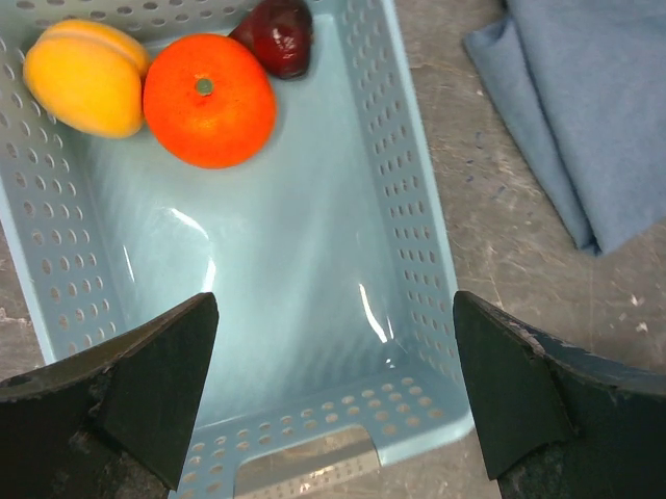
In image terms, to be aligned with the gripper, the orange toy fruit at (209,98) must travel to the right.
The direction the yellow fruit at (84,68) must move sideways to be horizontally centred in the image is right.
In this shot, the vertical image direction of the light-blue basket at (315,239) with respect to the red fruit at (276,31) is down.
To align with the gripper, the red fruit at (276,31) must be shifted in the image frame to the right.
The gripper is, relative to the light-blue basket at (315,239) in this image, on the right.
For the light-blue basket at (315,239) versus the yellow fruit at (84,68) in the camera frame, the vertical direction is down.
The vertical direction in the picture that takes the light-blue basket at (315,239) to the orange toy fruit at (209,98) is up.
